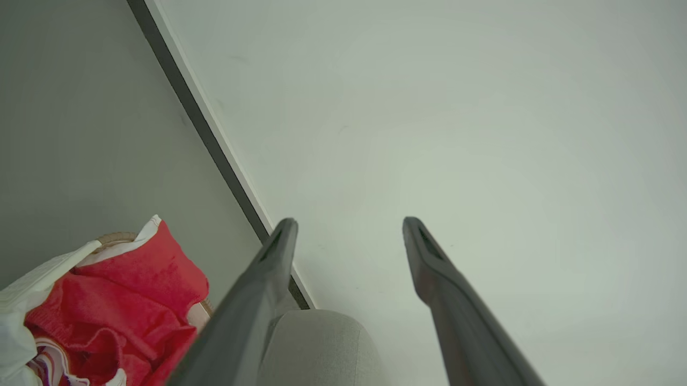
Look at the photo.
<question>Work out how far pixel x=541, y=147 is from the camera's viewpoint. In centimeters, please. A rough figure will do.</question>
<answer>60 centimeters</answer>
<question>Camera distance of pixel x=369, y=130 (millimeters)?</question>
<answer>629 millimeters</answer>
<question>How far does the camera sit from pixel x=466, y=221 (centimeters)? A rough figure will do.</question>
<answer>72 centimeters</answer>
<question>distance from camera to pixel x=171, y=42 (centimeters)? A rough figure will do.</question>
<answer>57 centimeters</answer>
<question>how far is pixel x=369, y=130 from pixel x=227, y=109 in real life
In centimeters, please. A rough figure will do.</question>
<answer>36 centimeters</answer>
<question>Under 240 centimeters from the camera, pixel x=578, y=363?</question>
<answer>yep</answer>
